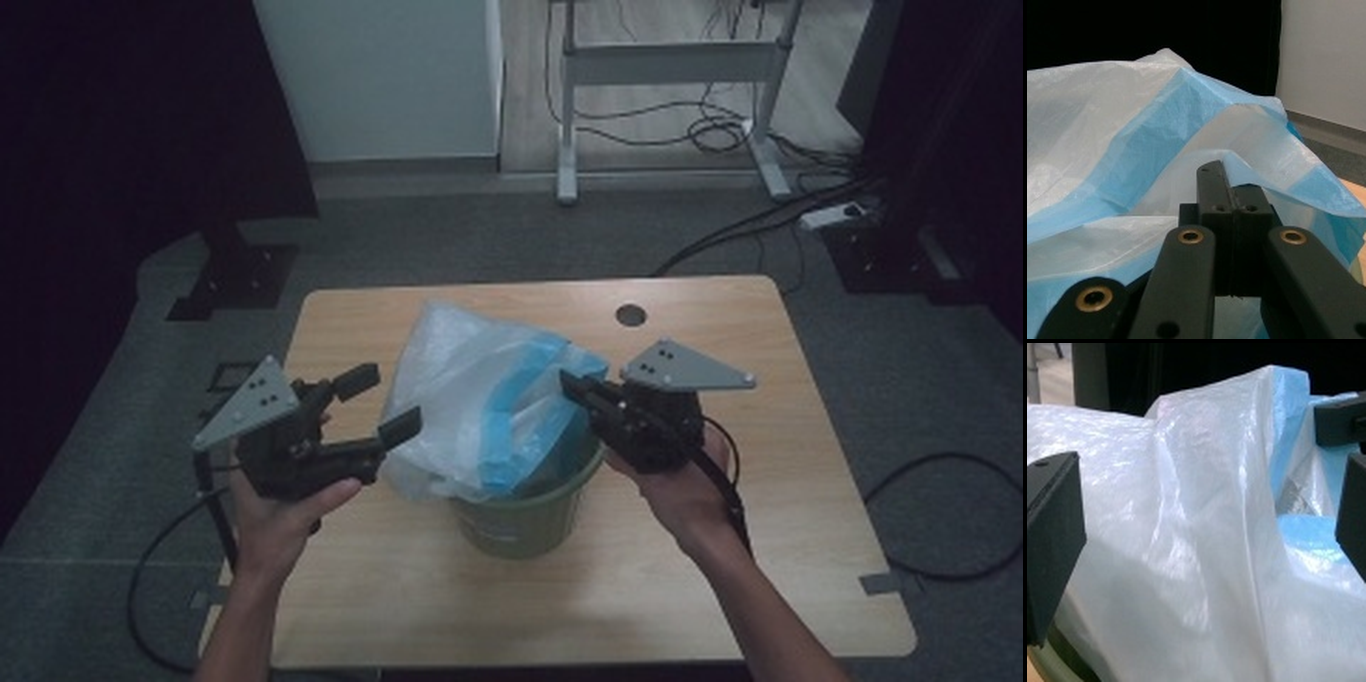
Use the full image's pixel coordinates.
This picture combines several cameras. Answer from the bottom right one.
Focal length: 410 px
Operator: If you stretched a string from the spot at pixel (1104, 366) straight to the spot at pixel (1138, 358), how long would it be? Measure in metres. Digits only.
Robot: 0.16
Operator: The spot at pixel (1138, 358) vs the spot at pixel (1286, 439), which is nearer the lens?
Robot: spot at pixel (1286, 439)
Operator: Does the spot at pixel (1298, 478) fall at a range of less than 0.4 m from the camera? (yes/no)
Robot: yes
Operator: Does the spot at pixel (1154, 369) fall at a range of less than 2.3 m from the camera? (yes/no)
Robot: yes
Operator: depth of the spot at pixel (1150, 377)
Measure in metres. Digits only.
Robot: 1.72
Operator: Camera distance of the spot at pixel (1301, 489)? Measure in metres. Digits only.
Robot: 0.23
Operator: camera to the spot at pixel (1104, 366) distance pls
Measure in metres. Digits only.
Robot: 1.83
